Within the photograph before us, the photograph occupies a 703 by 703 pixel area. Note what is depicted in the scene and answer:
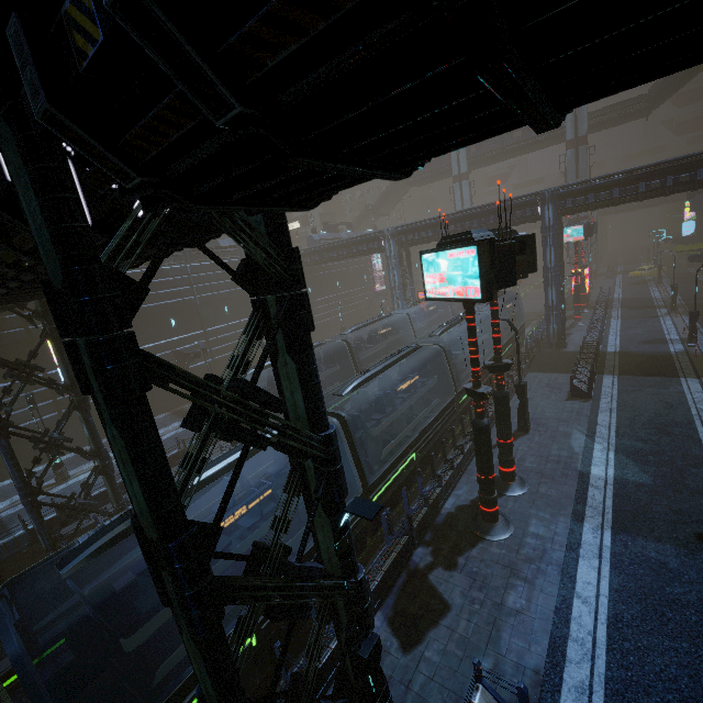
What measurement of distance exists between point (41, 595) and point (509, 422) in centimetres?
1795

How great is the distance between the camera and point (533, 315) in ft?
151

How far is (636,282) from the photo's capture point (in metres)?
49.8

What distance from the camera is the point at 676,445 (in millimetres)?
14328

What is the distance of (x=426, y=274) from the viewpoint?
10711 millimetres

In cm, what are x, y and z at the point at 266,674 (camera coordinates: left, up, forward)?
(231, -877, 953)

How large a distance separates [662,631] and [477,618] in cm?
407

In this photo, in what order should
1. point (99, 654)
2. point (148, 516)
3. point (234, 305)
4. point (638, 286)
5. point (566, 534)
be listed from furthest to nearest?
point (638, 286)
point (234, 305)
point (566, 534)
point (99, 654)
point (148, 516)

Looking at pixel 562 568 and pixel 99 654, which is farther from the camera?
pixel 562 568

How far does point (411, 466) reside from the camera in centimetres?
1429

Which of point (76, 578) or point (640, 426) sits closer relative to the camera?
point (76, 578)

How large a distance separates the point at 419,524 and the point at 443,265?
841 centimetres

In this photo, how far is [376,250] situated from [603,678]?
109 feet

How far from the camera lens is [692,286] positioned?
41.6 metres

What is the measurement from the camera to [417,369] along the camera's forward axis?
1853 centimetres

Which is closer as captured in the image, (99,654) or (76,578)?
(99,654)

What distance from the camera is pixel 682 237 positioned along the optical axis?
52.9 metres

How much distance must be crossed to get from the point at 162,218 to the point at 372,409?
11958 millimetres

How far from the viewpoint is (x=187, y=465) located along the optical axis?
4.87m

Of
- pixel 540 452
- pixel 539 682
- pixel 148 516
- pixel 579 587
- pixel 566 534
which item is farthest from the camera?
pixel 540 452

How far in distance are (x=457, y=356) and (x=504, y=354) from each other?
7.04 m

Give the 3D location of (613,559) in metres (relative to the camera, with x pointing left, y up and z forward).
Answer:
(-7.46, -5.93, 10.01)

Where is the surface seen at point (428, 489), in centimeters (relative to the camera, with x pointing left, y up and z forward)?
(-300, -533, 1360)
